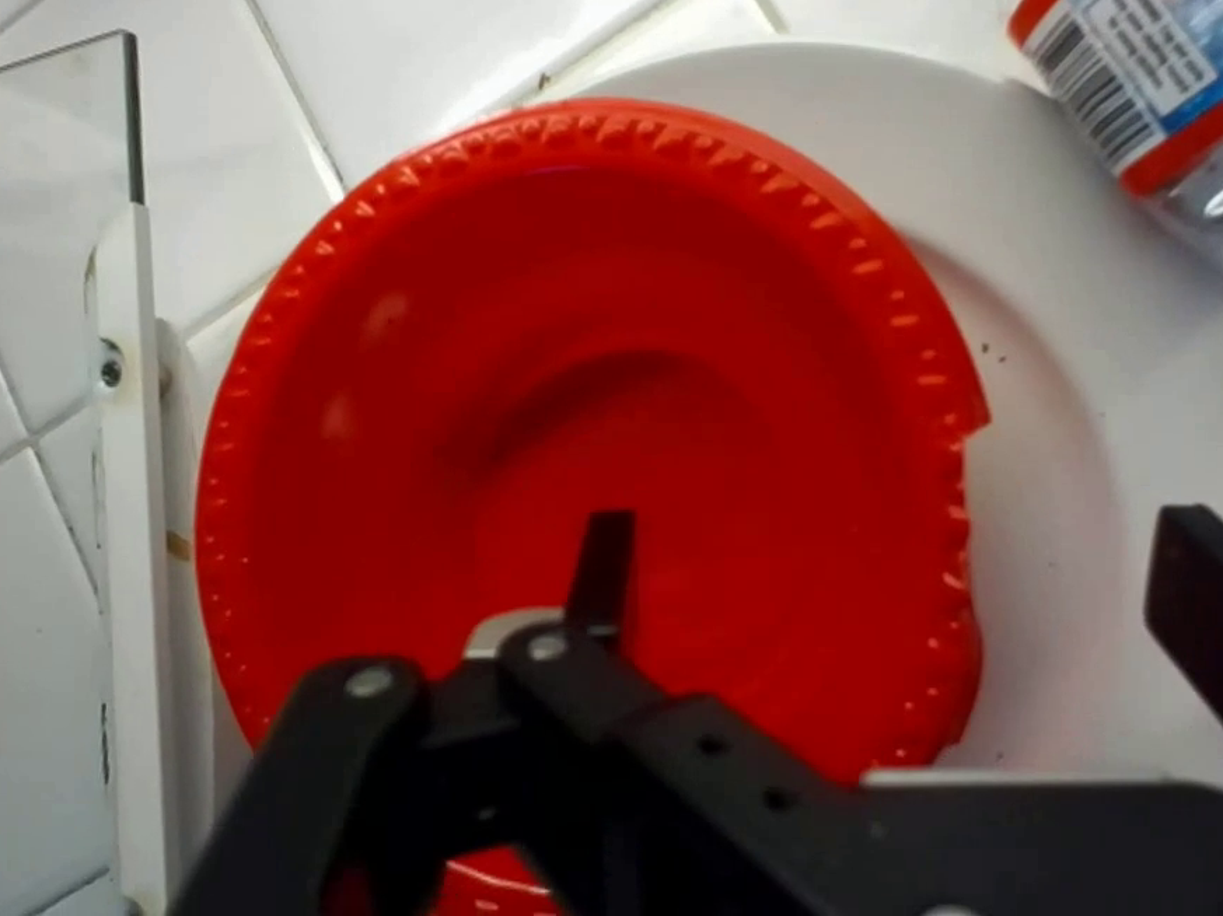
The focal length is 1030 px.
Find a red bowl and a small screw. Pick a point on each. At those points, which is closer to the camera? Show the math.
Red bowl: at (598, 318), depth ≈ 21.2 cm
Small screw: at (369, 682), depth ≈ 10.9 cm
Compare the depths: 10.9 < 21.2
Answer: small screw
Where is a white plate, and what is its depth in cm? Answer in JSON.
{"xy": [1141, 388], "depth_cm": 19.8}
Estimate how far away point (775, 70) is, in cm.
21.1
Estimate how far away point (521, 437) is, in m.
0.225
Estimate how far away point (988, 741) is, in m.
0.206
